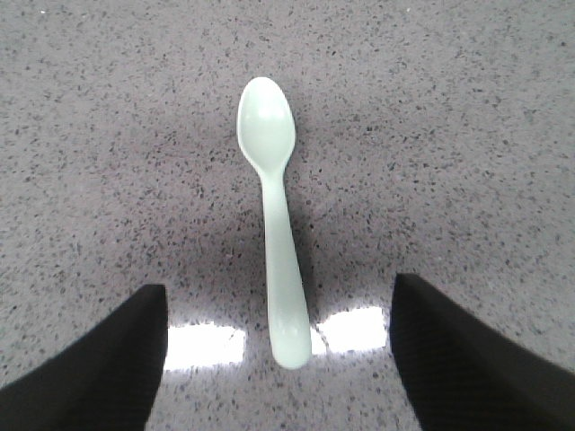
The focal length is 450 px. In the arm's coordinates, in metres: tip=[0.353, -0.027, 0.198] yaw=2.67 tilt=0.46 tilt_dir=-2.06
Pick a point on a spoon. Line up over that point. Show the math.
Spoon: at (274, 216)
Where the gripper would land: (270, 271)
Offset right in the picture ≈ 0.002 m
Offset up in the picture ≈ 0.029 m
Picture right, in the arm's axes = (cos(yaw), sin(yaw)) = (cos(2.67), sin(2.67)) = (-0.891, 0.454)
Picture up, in the arm's axes = (-sin(yaw), cos(yaw)) = (-0.454, -0.891)
Move = offset right × picture right + offset up × picture up = 0.002 × (-0.891, 0.454) + 0.029 × (-0.454, -0.891) = (-0.015, -0.025) m
New position = tip + move = (0.353, -0.027) + (-0.015, -0.025) = (0.338, -0.052) m
Length of the move = √((-0.015)² + (-0.025)²) = 0.029 m
Lined up already (within 0.02 m)? 0.029 ≥ 0.02, so no
